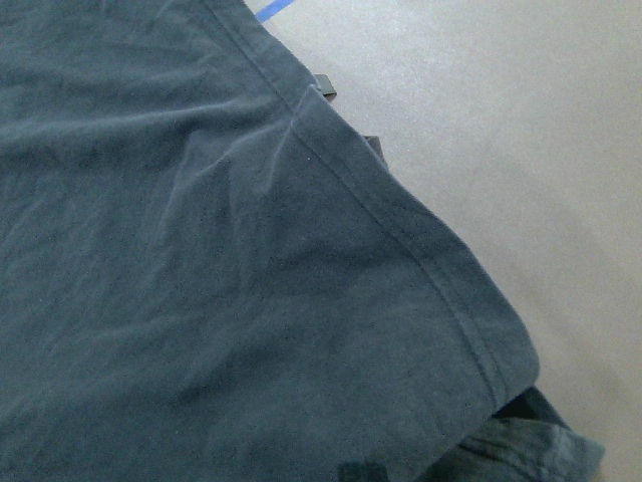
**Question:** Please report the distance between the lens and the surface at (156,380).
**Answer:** 24.2 centimetres

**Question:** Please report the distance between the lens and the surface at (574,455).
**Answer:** 17.4 centimetres

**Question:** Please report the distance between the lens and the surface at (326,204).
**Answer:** 22.8 centimetres

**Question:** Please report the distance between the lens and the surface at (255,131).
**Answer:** 27.2 centimetres

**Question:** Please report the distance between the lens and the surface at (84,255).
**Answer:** 29.5 centimetres

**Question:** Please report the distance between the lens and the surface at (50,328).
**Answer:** 28.4 centimetres

